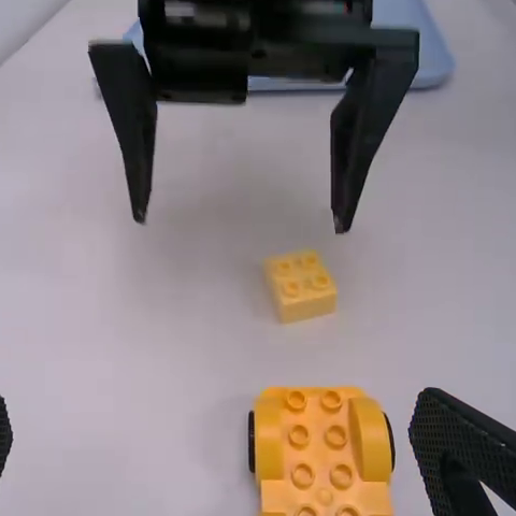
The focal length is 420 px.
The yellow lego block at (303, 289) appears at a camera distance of 24 cm.
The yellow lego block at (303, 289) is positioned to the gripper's right.
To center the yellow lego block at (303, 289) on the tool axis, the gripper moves 5 cm right and 5 cm down.
